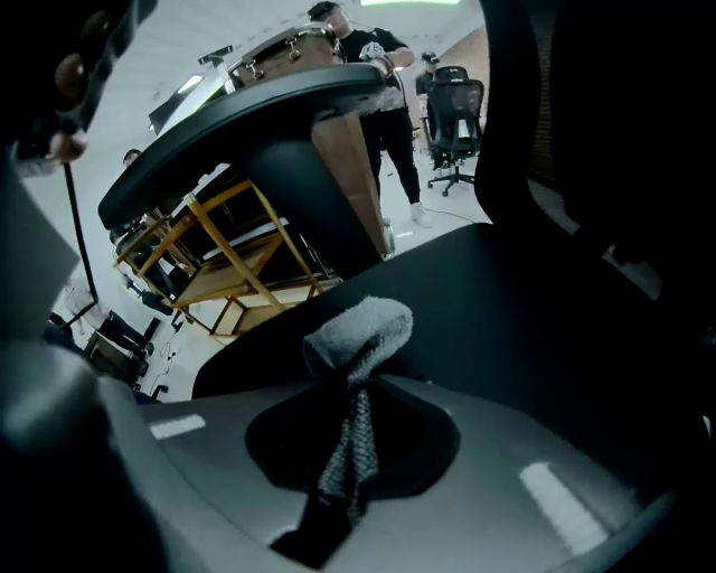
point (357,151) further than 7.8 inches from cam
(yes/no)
Yes

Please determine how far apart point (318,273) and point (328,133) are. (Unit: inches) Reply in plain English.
distance from point (318,273) to point (328,133) is roughly 23.6 inches

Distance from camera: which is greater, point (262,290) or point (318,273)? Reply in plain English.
Of the two, point (262,290) and point (318,273), the farther is point (318,273).

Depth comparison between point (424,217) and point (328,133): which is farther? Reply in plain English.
Out of point (424,217) and point (328,133), the one further from the camera is point (424,217).

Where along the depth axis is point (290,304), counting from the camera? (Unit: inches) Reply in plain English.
From where the picture was taken, point (290,304) is about 36.9 inches away.

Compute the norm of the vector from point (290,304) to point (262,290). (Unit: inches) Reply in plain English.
Measured point to point, point (290,304) and point (262,290) are 20.4 inches apart.

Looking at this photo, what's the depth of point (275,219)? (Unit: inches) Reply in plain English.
The scene depth at point (275,219) is 21.3 inches.

